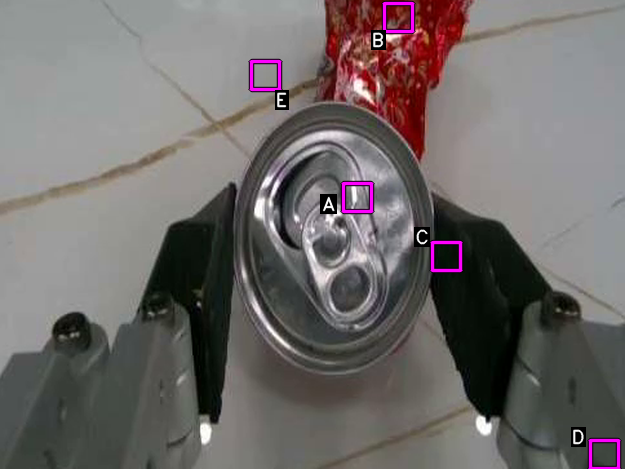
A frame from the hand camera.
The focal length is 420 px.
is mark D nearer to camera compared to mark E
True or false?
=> True.
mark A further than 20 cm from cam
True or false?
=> False.
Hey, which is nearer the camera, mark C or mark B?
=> mark C
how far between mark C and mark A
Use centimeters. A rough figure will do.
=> 3
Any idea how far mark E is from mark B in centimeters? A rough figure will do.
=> 7
